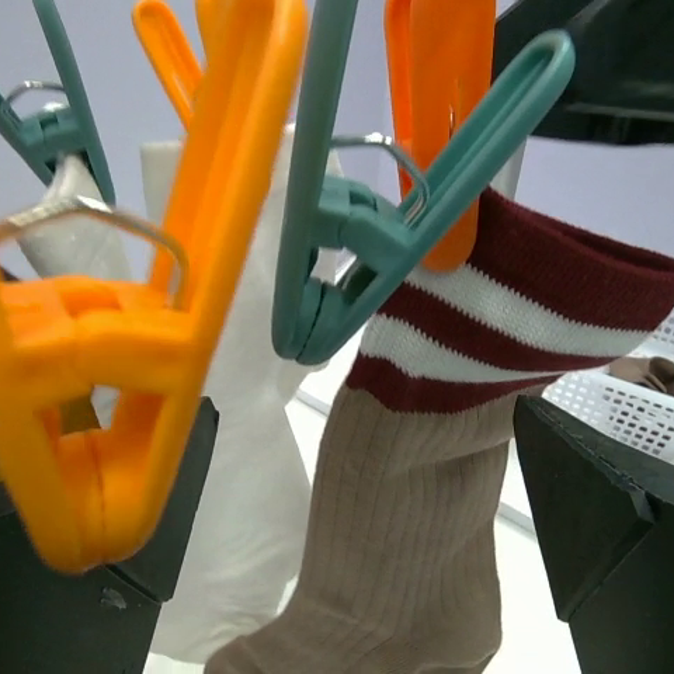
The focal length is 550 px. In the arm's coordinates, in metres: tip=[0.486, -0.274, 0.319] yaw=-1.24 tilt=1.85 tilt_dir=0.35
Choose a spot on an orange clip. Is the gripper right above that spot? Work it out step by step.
Orange clip: pixel (441, 66)
Spot straight below the gripper: (362, 404)
Offset right in the picture ≈ 0.012 m
Offset up in the picture ≈ -0.007 m (as if seen from straight overhead; perspective puts the point's pixel above the landing spot)
Picture right, in the arm's axes = (cos(yaw), sin(yaw)) = (cos(-1.24), sin(-1.24)) = (0.325, -0.946)
Picture up, in the arm's axes = (-sin(yaw), cos(yaw)) = (0.946, 0.325)
Move = offset right × picture right + offset up × picture up = 0.012 × (0.325, -0.946) + (-0.007) × (0.946, 0.325) = (-0.003, -0.014) m
Target = tip + move = (0.486, -0.274) + (-0.003, -0.014) = (0.483, -0.288) m
Distance to move = √((-0.003)² + (-0.014)²) = 0.014 m
Lined up (within 0.02 m)? 0.014 < 0.02, so yes
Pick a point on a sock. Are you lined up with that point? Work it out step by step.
Sock: pixel (551, 298)
Spot straight below the gripper: (362, 404)
Offset right in the picture ≈ 0.043 m
Offset up in the picture ≈ -0.004 m
Picture right, in the arm's axes = (cos(yaw), sin(yaw)) = (cos(-1.24), sin(-1.24)) = (0.325, -0.946)
Picture up, in the arm's axes = (-sin(yaw), cos(yaw)) = (0.946, 0.325)
Move = offset right × picture right + offset up × picture up = 0.043 × (0.325, -0.946) + (-0.004) × (0.946, 0.325) = (0.010, -0.042) m
Target = tip + move = (0.486, -0.274) + (0.010, -0.042) = (0.496, -0.316) m
Distance to move = √(0.010² + (-0.042)²) = 0.043 m
Lined up (within 0.02 m)? 0.043 ≥ 0.02, so no
